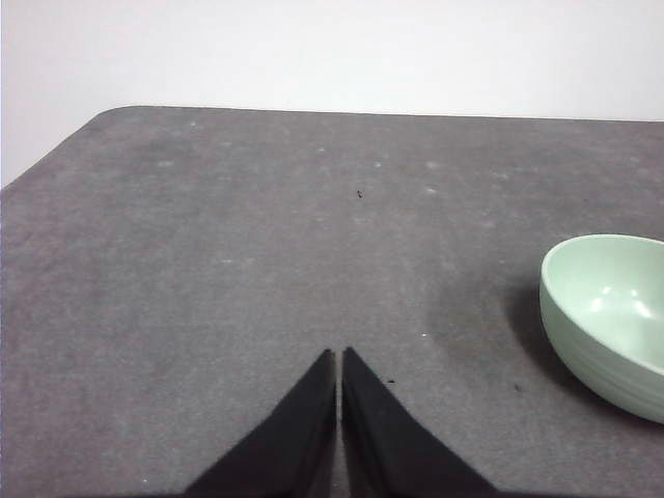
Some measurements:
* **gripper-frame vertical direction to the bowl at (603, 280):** Down.
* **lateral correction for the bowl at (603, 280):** Right.
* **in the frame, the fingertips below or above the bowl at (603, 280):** Below.
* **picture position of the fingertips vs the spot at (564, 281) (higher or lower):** Lower.
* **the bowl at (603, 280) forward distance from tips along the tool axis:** 186mm.
